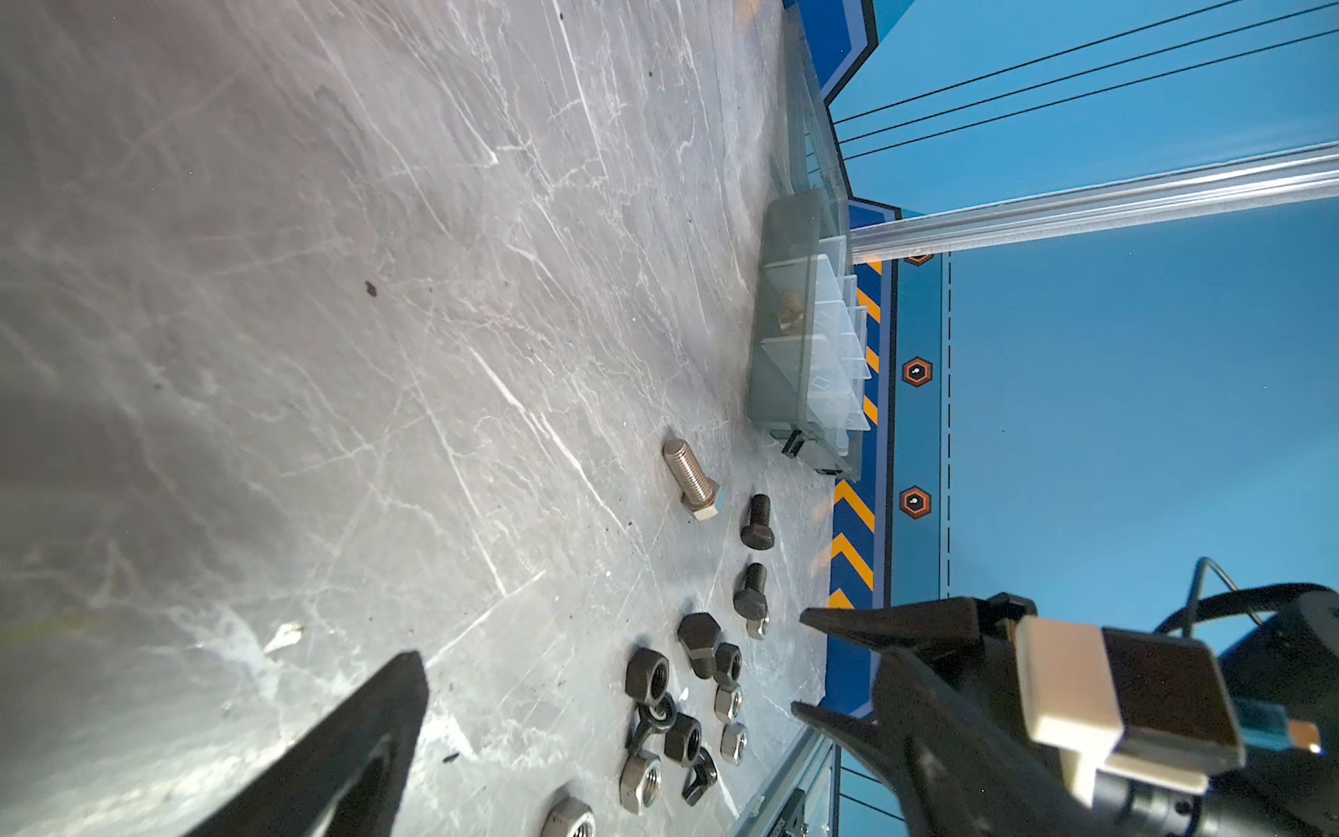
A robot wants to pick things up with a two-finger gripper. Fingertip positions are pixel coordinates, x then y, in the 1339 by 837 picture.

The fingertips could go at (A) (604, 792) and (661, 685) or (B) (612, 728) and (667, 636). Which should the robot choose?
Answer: B

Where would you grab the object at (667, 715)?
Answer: [[618, 749], [661, 622]]

